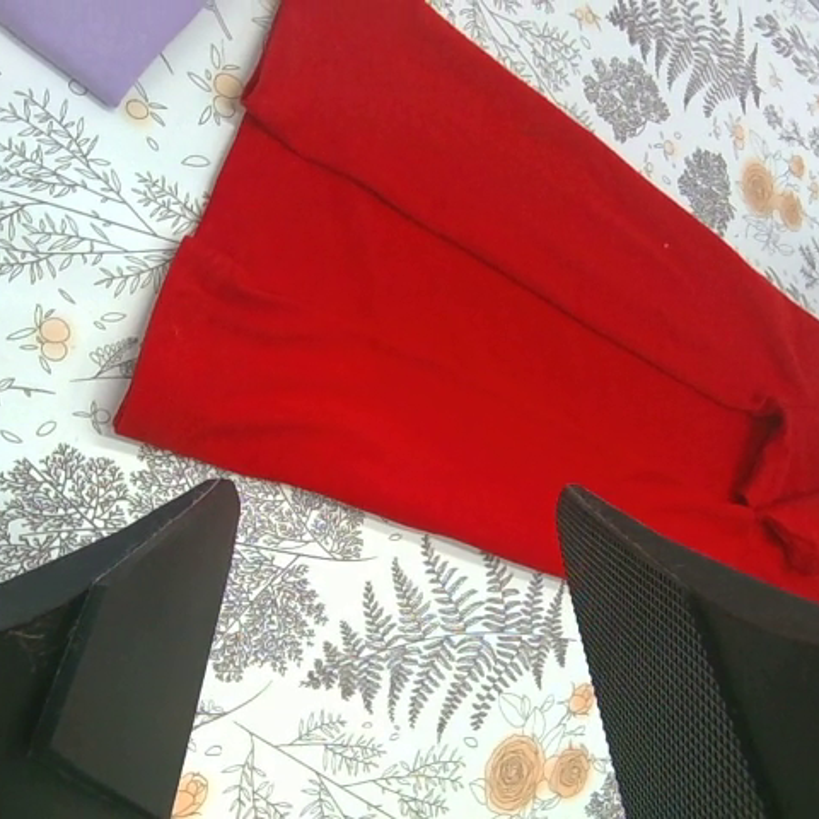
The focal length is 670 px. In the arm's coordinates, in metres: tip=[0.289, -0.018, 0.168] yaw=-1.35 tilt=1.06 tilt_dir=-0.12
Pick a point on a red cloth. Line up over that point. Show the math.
Red cloth: at (435, 316)
Spot straight below the gripper: (208, 485)
Gap right in the picture: about 0.109 m
Gap up in the picture: about 0.084 m
Picture right, in the arm's axes = (cos(yaw), sin(yaw)) = (cos(-1.35), sin(-1.35)) = (0.219, -0.976)
Picture up, in the arm's axes = (-sin(yaw), cos(yaw)) = (0.976, 0.219)
Move = gap right * picture right + gap up * picture up = 0.109 * (0.219, -0.976) + 0.084 * (0.976, 0.219) = (0.106, -0.088) m
Target = tip + move = (0.289, -0.018) + (0.106, -0.088) = (0.395, -0.106) m
Length of the move = sqrt(0.106^2 + (-0.088)^2) = 0.138 m
Lined up to begin with (within 0.02 m)? 0.138 >= 0.02, so no
